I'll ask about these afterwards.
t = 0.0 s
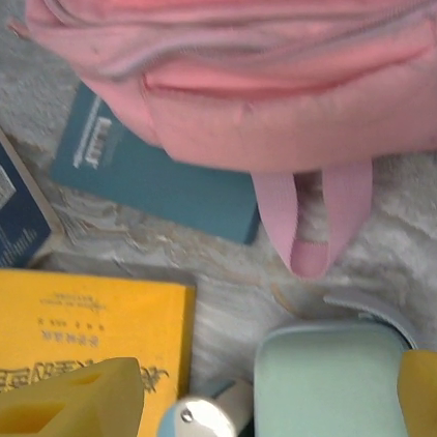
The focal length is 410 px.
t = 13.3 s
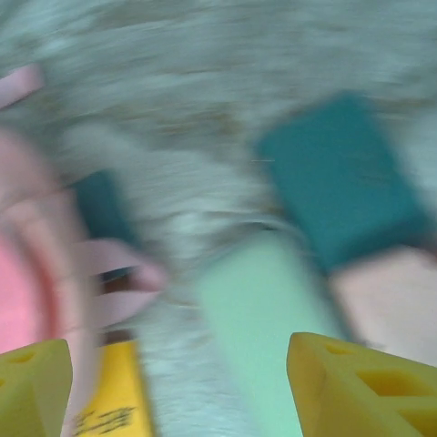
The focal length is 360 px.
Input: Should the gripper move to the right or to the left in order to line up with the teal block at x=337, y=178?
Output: right
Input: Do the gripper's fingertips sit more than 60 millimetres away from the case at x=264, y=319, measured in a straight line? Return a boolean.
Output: True
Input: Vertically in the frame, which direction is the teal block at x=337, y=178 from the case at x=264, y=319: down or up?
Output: up
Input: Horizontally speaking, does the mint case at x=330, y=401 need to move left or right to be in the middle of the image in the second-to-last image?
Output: left
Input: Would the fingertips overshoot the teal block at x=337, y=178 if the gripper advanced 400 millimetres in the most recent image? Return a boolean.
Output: True
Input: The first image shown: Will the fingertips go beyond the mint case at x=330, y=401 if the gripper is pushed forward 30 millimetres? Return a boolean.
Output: False
